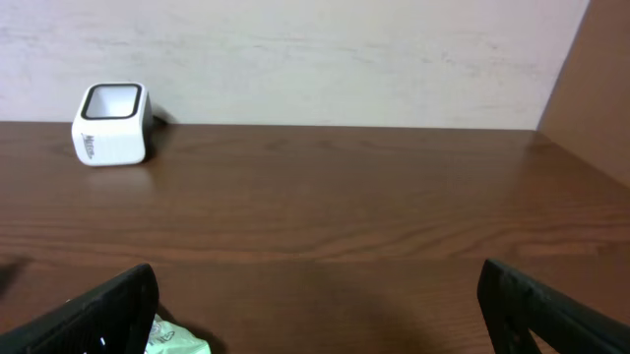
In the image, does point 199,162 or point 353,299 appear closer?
point 353,299

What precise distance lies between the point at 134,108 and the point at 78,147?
0.287 ft

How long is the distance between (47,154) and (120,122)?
0.144 meters

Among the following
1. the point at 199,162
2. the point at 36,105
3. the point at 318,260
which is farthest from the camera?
the point at 36,105

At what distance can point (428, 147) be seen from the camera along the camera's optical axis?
21.94 inches

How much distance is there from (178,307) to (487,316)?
249mm

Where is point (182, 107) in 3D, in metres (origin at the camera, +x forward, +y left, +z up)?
(0.575, 0.234, 0.122)

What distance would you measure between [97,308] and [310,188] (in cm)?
36.2

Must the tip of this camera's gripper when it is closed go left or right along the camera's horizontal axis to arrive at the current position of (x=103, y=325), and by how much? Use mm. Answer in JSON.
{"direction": "left", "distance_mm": 46}

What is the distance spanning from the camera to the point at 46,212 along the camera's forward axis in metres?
0.359

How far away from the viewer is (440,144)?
572 millimetres

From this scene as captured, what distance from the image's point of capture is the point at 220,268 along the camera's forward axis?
30.4cm

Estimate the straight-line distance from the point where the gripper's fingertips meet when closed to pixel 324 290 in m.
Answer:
0.208

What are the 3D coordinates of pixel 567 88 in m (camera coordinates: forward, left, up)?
(0.579, -0.467, 0.160)

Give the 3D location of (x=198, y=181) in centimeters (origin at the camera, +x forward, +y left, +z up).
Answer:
(42.9, 15.3, -0.8)

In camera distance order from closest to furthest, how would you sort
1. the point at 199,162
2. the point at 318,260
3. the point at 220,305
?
the point at 220,305
the point at 318,260
the point at 199,162

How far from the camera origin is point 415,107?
1.997ft

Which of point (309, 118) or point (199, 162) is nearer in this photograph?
point (199, 162)

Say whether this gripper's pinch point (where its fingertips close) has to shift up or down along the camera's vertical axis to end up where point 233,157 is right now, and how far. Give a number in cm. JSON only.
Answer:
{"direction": "up", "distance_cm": 6.2}

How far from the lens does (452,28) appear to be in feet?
1.771

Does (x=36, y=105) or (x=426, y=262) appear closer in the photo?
(x=426, y=262)

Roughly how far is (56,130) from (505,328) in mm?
671

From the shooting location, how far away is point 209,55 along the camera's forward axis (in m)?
0.533

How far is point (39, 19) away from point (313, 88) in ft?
1.438

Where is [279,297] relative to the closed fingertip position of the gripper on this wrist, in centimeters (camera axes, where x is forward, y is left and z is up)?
(18.6, 2.9, -7.3)

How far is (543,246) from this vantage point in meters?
0.356

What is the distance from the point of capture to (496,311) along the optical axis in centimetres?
8.8
